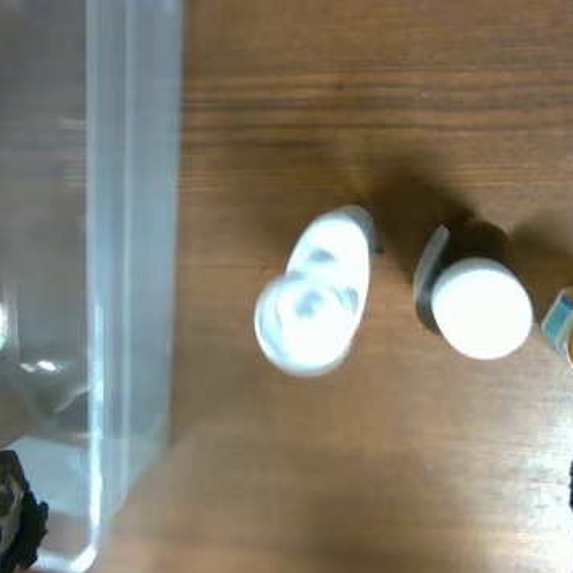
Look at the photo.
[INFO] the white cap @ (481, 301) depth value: 7 inches
